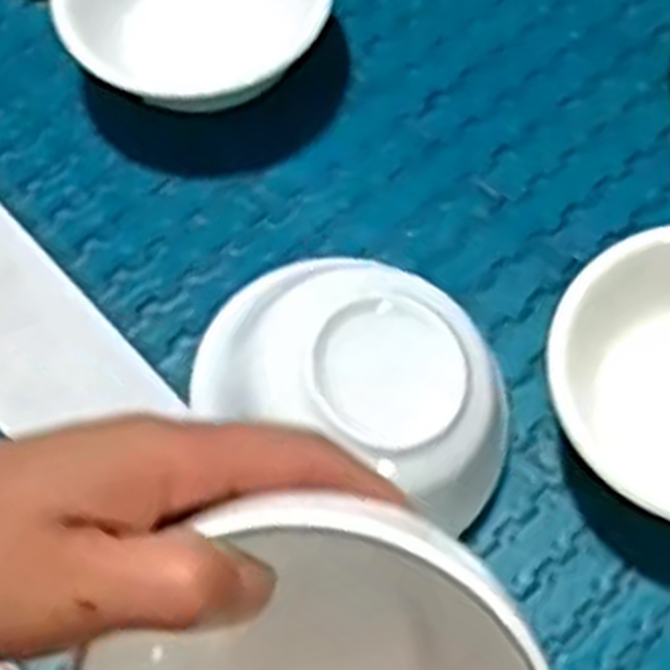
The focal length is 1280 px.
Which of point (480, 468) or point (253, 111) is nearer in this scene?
point (480, 468)

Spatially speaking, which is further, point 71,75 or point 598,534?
point 71,75

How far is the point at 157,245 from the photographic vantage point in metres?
0.508

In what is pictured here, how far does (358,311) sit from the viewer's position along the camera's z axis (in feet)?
1.363

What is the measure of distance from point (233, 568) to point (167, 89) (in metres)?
0.279

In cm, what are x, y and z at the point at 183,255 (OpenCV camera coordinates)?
(-6.0, -3.1, 50.5)

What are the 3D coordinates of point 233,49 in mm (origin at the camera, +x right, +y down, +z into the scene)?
(-40, -113, 507)

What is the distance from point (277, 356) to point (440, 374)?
0.053 m

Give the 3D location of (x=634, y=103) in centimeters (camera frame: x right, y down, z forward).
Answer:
(12.6, -9.8, 53.4)

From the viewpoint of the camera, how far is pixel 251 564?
287mm

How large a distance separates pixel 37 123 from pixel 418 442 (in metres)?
0.234

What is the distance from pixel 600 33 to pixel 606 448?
212mm

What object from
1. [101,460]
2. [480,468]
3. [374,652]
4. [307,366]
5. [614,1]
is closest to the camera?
[101,460]

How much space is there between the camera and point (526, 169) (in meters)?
0.519

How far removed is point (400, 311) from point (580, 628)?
0.410 ft

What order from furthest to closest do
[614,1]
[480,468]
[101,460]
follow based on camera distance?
[614,1], [480,468], [101,460]

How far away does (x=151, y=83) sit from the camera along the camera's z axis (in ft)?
1.673

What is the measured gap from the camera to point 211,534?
0.926ft

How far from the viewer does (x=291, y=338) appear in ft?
1.374

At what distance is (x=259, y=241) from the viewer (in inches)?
19.99

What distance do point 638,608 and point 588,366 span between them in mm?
85

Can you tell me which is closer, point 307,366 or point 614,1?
point 307,366

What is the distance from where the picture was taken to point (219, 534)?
28.2 cm
